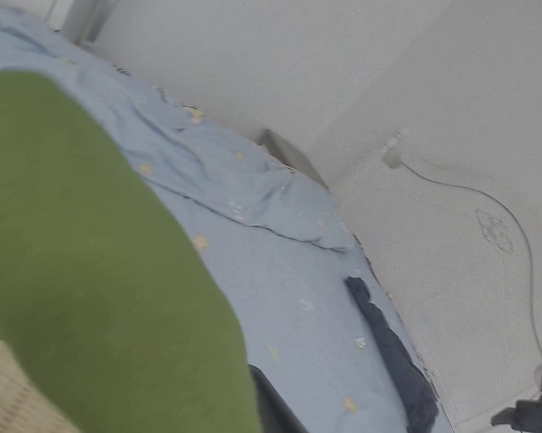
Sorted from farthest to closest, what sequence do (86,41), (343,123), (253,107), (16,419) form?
1. (343,123)
2. (253,107)
3. (86,41)
4. (16,419)

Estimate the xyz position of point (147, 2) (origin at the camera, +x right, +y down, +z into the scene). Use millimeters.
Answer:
(-548, -1039, 994)

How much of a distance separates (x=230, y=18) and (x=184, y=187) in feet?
3.79

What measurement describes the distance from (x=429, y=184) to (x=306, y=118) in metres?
0.93

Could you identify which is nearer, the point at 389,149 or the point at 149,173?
the point at 149,173

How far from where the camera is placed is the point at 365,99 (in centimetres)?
175.4

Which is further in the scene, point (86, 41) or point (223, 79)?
point (223, 79)

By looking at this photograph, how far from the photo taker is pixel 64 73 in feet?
1.28

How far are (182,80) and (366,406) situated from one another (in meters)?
1.60

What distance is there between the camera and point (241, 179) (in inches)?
27.03

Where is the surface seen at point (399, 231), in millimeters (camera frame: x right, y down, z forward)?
(632, 71, 1287)

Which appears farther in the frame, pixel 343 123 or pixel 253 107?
pixel 343 123

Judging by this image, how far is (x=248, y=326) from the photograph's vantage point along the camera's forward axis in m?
0.44

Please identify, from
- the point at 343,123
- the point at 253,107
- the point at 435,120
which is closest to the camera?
the point at 435,120

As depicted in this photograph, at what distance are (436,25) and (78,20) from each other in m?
2.09

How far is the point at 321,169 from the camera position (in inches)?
73.10

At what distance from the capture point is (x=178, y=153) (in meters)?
0.56

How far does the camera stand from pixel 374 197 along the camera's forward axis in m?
1.44

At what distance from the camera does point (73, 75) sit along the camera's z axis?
40.3 cm

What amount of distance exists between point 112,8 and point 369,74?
1601 millimetres

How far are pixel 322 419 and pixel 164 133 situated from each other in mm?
649

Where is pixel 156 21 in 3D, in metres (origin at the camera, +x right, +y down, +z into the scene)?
(-0.524, -0.978, 1.077)

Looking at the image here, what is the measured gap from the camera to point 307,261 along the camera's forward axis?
79.1 cm
